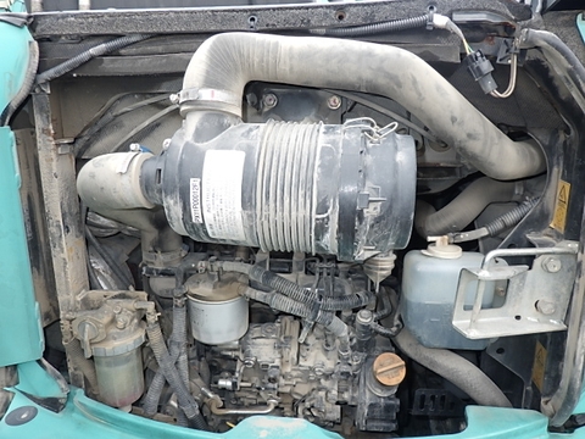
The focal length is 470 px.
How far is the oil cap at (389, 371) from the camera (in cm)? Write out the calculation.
Edge pixels: (388, 352), (389, 386)
True size ≈ 5.0 cm
Size in the image = sqrt((389 - 388)^2 + (386 - 352)^2) = 34 px
Depth = focal length * true size / size in the image = 470 * 5.0 / 34 = 69.1 cm
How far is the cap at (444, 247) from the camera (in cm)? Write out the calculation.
Edge pixels: (421, 250), (461, 255)
True size ≈ 6.0 cm
Size in the image = sqrt((461 - 421)^2 + (255 - 250)^2) = 40 px
Depth = focal length * true size / size in the image = 470 * 6.0 / 40 = 70.5 cm
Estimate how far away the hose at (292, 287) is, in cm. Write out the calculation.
Edge pixels: (218, 264), (368, 302)
True size ≈ 22.0 cm
Size in the image = sqrt((368 - 218)^2 + (302 - 264)^2) = 155 px
Depth = focal length * true size / size in the image = 470 * 22.0 / 155 = 66.7 cm
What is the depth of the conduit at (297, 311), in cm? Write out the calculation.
Edge pixels: (245, 287), (349, 348)
True size ≈ 17.2 cm
Size in the image = sqrt((349 - 245)^2 + (348 - 287)^2) = 121 px
Depth = focal length * true size / size in the image = 470 * 17.2 / 121 = 66.8 cm
